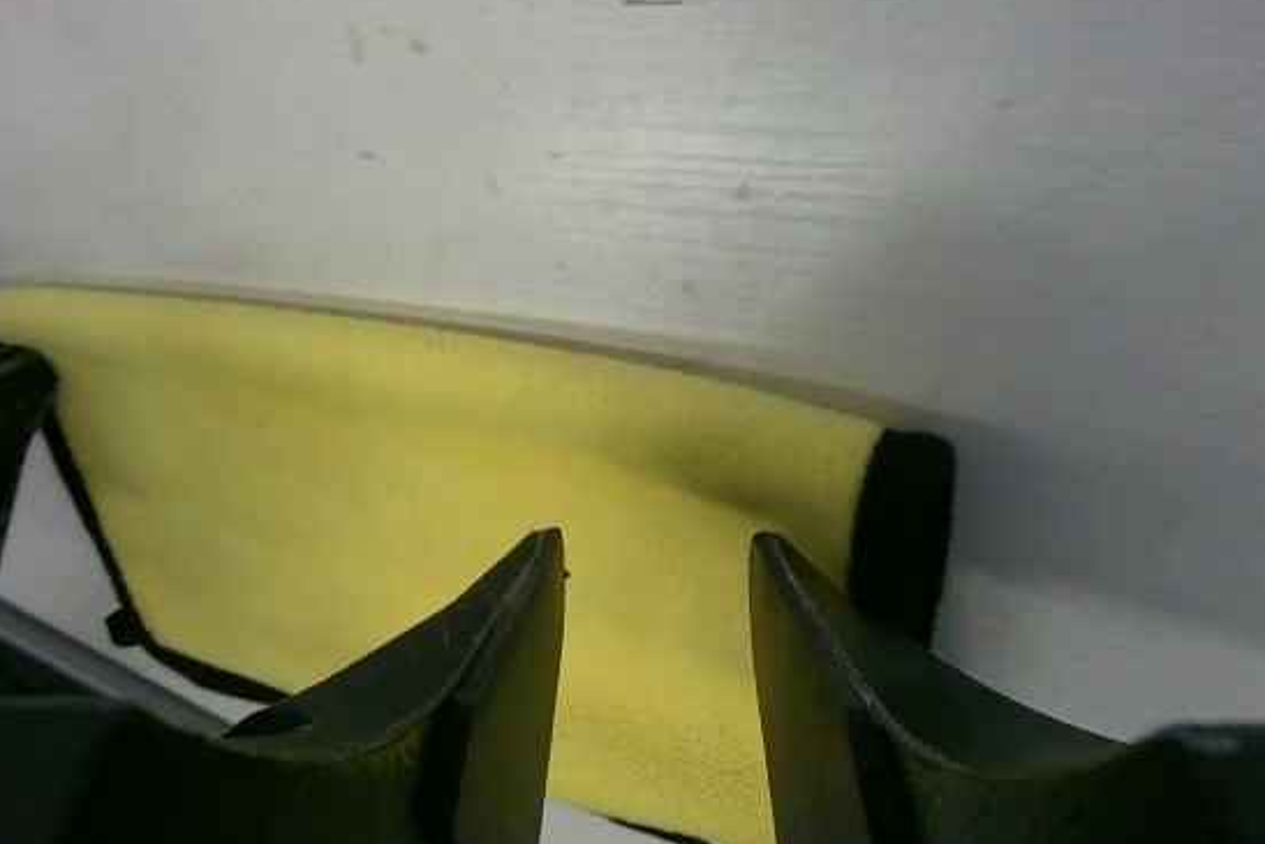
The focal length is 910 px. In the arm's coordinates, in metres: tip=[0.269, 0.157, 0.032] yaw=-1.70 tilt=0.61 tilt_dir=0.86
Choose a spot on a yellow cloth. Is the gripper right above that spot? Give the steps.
Yellow cloth: at (304, 475)
Where the gripper would land: (706, 497)
Gap right in the picture ≈ -0.119 m
Gap up in the picture ≈ -0.039 m, after correcting for the viewing angle (in raw pixels, the point is above the landing spot)
Picture right, in the arm's axes = (cos(yaw), sin(yaw)) = (cos(-1.70), sin(-1.70)) = (-0.129, -0.992)
Picture up, in the arm's axes = (-sin(yaw), cos(yaw)) = (0.992, -0.129)
Move = gap right · picture right + gap up · picture up = -0.119 · (-0.129, -0.992) + (-0.039) · (0.992, -0.129) = (-0.023, 0.123) m
Goal = tip + move = (0.269, 0.157) + (-0.023, 0.123) = (0.246, 0.280) m
Length of the move = √((-0.023)² + 0.123²) = 0.125 m
Lined up (within 0.02 m)? 0.125 ≥ 0.02, so no
